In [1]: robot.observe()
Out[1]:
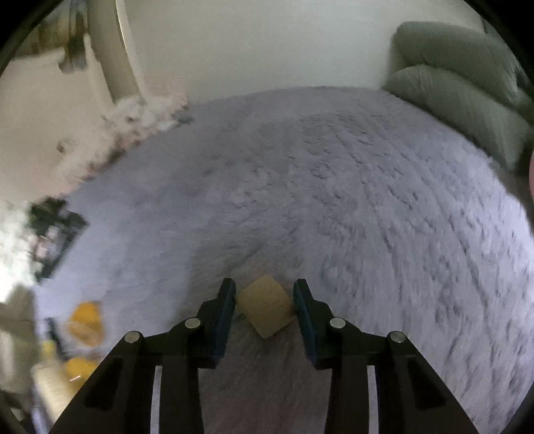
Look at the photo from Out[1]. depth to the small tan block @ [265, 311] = 4 in
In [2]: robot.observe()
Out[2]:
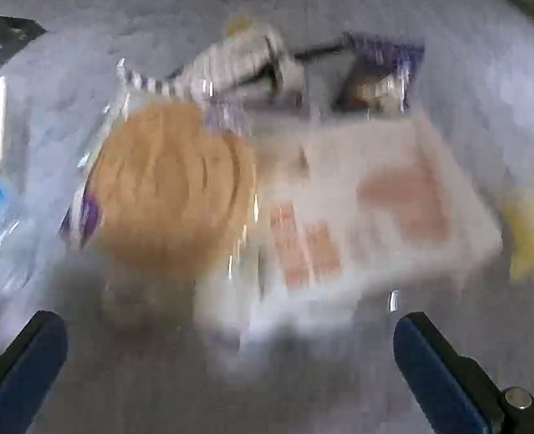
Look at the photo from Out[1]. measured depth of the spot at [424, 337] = 3 in
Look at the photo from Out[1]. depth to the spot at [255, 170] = 9 in
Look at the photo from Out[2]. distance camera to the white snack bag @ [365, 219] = 8 in
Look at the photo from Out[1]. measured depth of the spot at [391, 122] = 12 in
